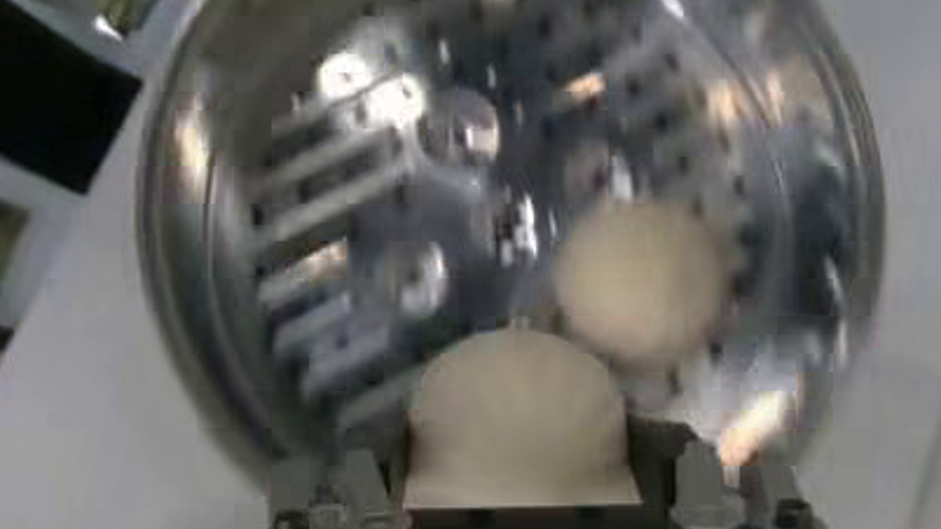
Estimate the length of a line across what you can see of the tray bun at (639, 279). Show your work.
True size ≈ 7.4 cm
Endpoints: (572, 235), (711, 327)
Size in the image = √((711 - 572)² + (327 - 235)²) = 167 px
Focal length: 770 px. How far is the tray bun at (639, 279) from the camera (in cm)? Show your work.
Depth = focal length × true size / size in the image = 770 × 7.4 / 167 = 34.1 cm
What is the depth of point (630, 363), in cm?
35.4
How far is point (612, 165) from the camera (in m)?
0.378
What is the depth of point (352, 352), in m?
0.359
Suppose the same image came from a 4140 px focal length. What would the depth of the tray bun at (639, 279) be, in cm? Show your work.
Depth = focal length × true size / size in the image = 4140 × 7.4 / 167 = 183.4 cm
